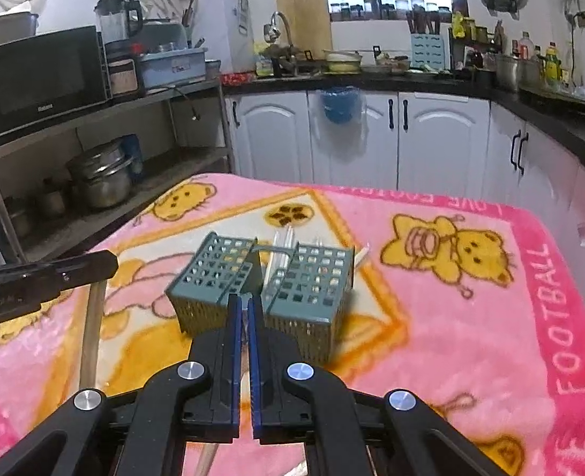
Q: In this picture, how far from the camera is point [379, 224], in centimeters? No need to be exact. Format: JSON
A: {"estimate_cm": 54}
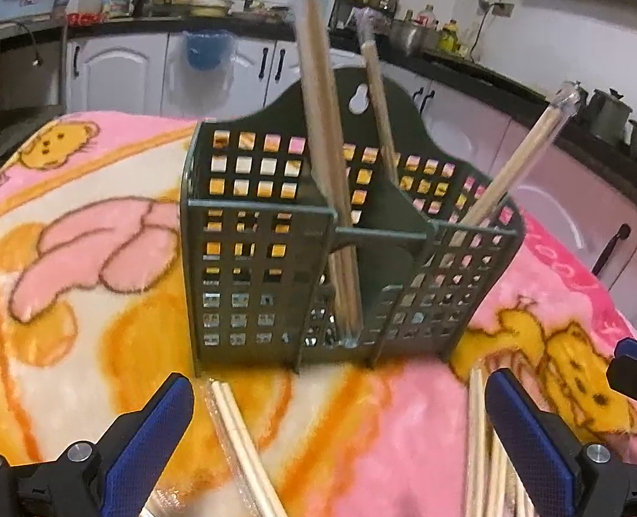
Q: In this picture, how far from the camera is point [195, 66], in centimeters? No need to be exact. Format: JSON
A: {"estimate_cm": 110}
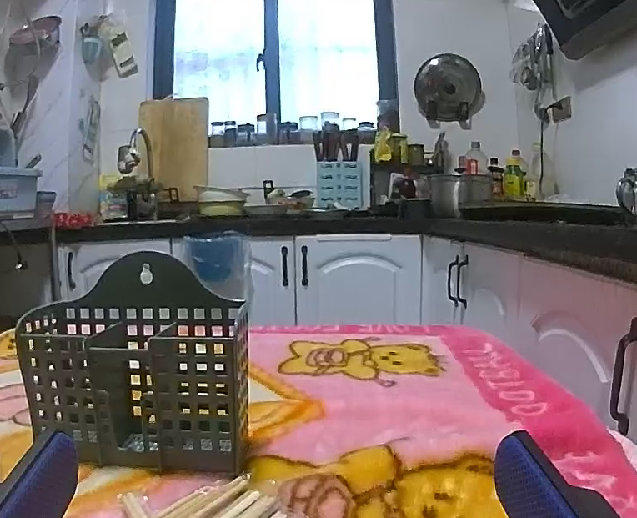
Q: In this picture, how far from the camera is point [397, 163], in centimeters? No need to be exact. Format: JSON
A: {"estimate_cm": 206}
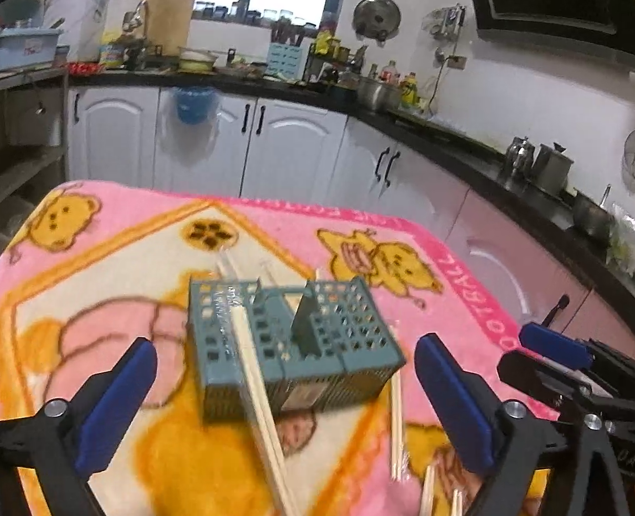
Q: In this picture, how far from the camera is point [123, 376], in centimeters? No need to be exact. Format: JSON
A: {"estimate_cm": 8}
